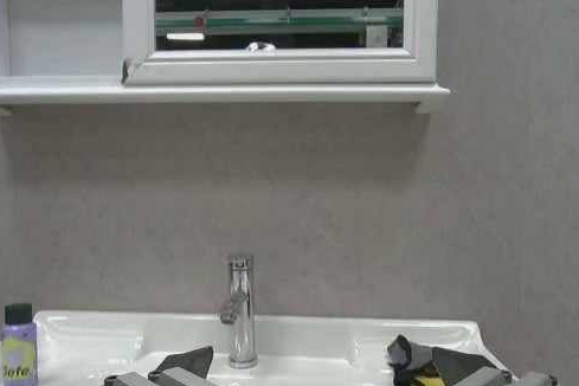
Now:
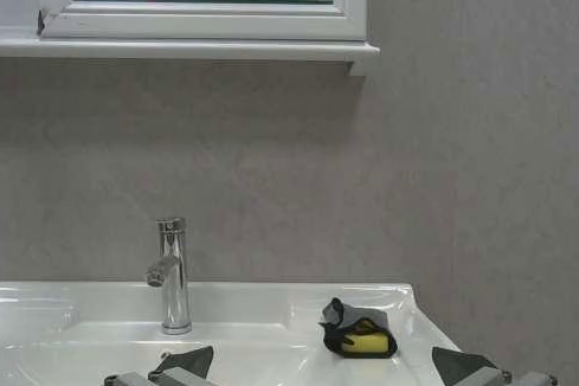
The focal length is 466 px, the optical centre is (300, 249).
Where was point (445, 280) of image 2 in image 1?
[513, 317]
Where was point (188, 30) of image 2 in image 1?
[262, 76]
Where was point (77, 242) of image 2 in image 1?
[149, 274]
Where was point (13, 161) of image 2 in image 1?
[92, 198]
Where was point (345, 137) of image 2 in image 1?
[410, 174]
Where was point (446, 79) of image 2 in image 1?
[514, 116]
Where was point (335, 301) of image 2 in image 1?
[401, 338]
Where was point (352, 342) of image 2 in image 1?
[422, 385]
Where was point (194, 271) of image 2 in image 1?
[260, 305]
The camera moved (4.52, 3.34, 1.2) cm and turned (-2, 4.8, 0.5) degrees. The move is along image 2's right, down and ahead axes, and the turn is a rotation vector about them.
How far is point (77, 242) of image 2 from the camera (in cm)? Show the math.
In image 1: (149, 274)
Lens distortion: small
Without the rotation = (149, 274) rotated by (2, -4.8, -0.5) degrees = (105, 260)
Disparity in x = 105 - 77 = 28 px
Pixels from centre = 105 - 300 = -195 px
Depth = (focal length * move right - pixels from centre * move ahead) / disparity = (466 * 4.52 - (-195) * 1.2) / 28 = (2106.32 - (-234)) / 28 = 2340.32 / 28 = 83.6 cm
